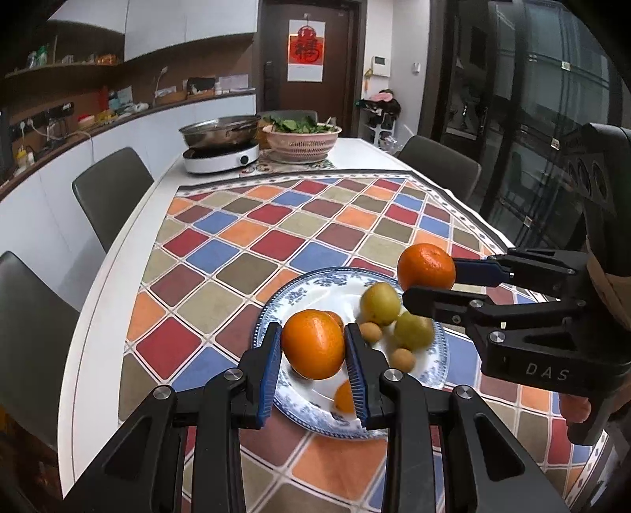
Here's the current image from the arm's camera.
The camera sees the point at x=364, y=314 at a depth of 258 mm.
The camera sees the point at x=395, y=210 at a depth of 493 mm.
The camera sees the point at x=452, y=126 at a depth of 1857 mm.
